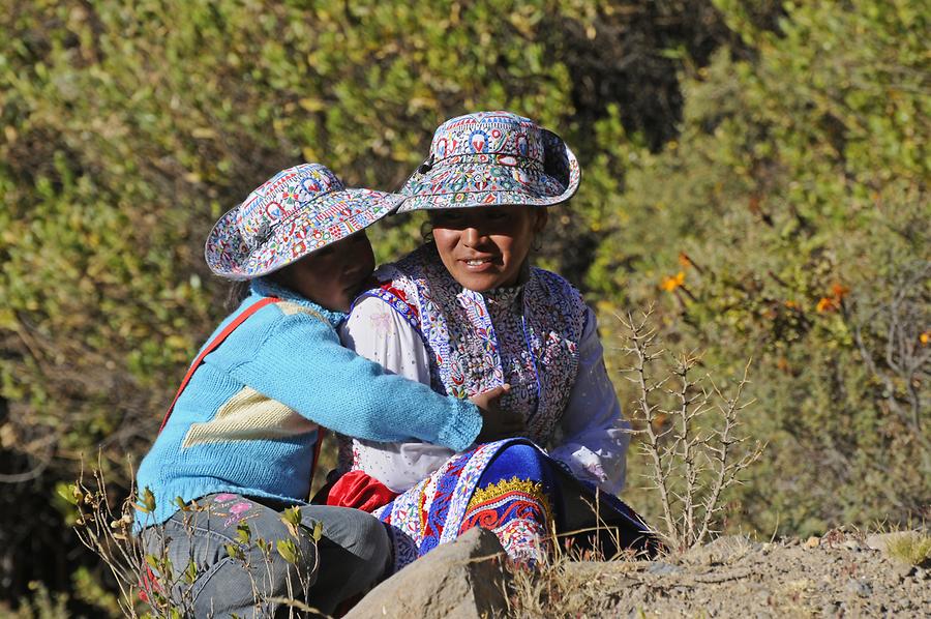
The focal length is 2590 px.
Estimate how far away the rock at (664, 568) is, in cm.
633.6
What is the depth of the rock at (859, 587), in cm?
605.7
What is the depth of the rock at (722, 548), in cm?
649.2
